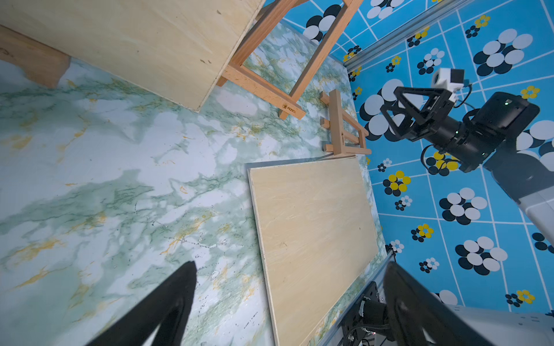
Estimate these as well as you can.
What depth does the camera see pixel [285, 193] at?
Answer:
0.402 meters or so.
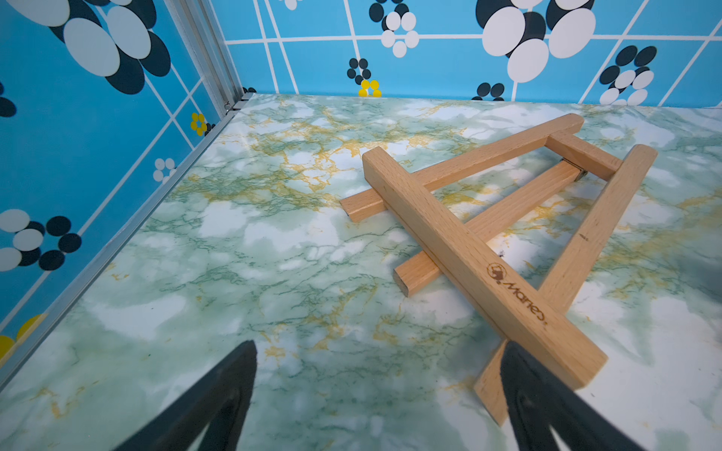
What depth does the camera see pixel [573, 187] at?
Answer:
0.256 meters or so.
